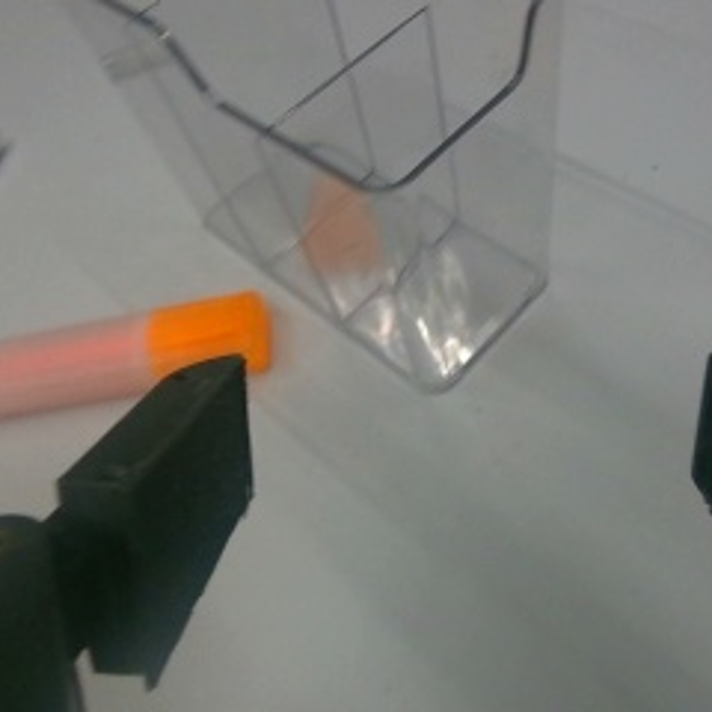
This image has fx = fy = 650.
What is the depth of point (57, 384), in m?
0.205
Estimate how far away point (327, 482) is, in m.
0.187
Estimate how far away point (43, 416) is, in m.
0.215
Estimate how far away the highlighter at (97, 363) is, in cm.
22.0
